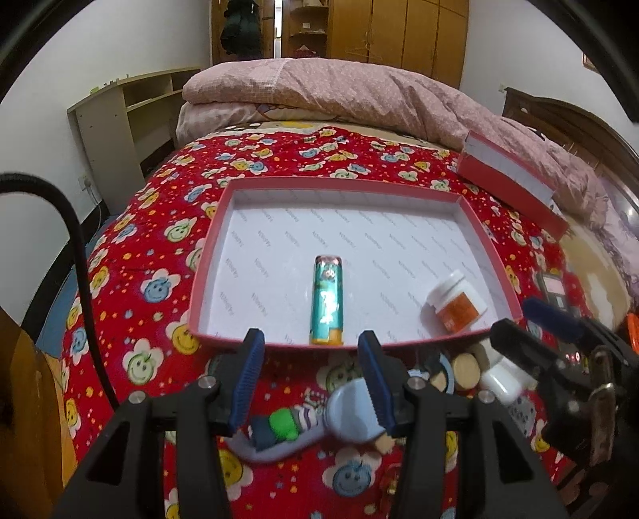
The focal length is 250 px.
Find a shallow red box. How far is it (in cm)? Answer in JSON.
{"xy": [207, 256], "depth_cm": 18.9}
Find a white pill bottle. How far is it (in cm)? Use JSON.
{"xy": [455, 302], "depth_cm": 16.6}
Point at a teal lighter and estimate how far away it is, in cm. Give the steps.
Location: (328, 299)
Edge pixels: (312, 300), (342, 300)
Size in the image = 342 - 312 = 30 px
Actual size: about 2.3 cm
Depth = focal length * actual size / size in the image = 250 * 2.3 / 30 = 19.2 cm
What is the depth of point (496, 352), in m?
0.15
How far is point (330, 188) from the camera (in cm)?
25.5
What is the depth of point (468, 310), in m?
0.16
